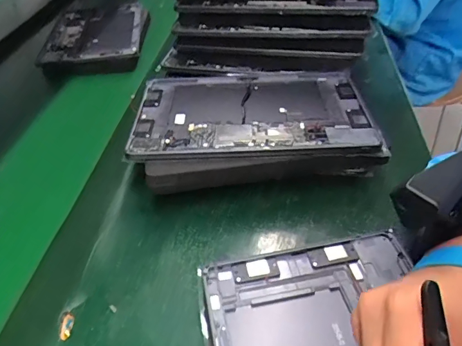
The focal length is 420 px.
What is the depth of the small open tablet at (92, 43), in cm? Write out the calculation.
Edge pixels: (43, 44), (145, 36)
Real size ~ 19.5 cm
Size in pixels = sqrt((145 - 43)**2 + (44 - 36)**2) = 102 px
Distance = focal length * real size / size in pixels = 420 * 19.5 / 102 = 80.3 cm
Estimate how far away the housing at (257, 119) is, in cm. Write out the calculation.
Edge pixels: (127, 142), (382, 136)
Real size ~ 30.3 cm
Size in pixels = sqrt((382 - 127)**2 + (142 - 136)**2) = 255 px
Distance = focal length * real size / size in pixels = 420 * 30.3 / 255 = 49.9 cm
